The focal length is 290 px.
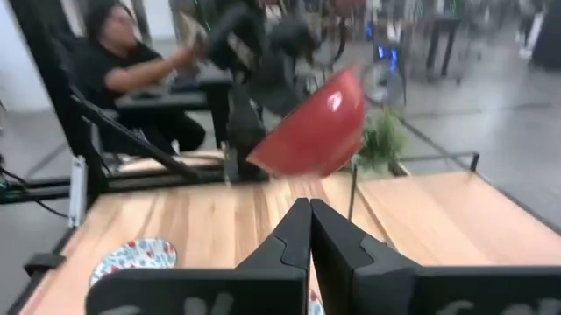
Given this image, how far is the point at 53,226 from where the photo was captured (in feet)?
1.978

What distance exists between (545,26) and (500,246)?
540.0 cm

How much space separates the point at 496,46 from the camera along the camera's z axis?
4137 millimetres

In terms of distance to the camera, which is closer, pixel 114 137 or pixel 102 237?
pixel 102 237

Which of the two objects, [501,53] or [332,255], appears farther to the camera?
[501,53]

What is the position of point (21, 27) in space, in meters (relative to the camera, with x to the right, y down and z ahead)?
(-0.452, -0.229, 0.490)

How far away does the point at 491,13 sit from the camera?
13.073ft

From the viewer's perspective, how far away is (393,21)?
4.091 meters

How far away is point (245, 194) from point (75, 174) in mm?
374

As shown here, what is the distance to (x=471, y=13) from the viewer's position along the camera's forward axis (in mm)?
3987

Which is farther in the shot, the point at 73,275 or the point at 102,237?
the point at 102,237

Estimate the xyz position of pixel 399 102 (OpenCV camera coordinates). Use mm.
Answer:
(1554, -746, 3736)

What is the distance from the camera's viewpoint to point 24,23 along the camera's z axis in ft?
1.602

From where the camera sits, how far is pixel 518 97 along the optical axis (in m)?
3.819

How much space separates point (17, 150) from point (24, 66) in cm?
115.1

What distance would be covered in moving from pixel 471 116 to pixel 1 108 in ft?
18.408

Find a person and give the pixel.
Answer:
(123, 60)

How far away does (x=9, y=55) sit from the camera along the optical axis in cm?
305.5
